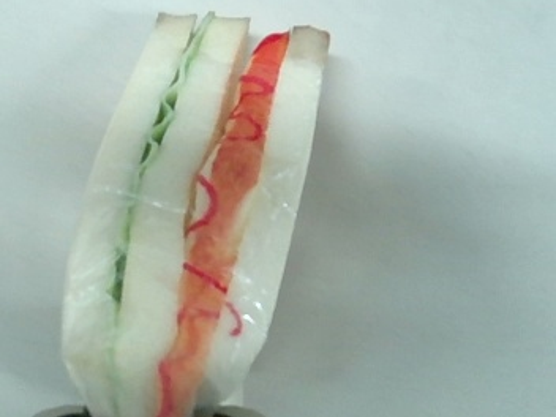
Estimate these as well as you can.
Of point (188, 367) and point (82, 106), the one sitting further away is point (82, 106).
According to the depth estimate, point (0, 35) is 0.19 m from the camera.
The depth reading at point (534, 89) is 0.20 m.
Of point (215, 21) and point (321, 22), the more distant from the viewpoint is point (321, 22).
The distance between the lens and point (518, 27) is 0.20 m.
